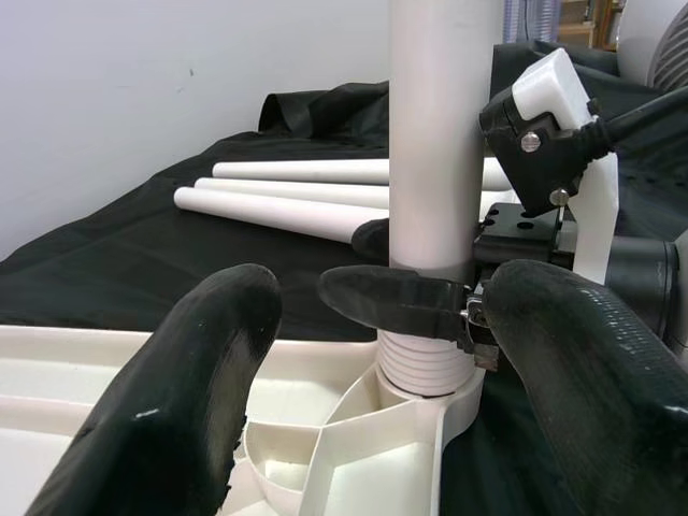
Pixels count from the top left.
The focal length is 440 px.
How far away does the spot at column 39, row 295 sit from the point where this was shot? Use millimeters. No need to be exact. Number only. 401
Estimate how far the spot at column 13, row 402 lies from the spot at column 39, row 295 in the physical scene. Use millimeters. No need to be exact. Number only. 169
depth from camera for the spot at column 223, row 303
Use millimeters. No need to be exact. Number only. 77
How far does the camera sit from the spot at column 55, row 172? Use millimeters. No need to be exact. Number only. 515
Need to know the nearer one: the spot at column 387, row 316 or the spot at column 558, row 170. spot at column 558, row 170
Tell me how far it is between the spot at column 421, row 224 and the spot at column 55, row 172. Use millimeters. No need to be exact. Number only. 514
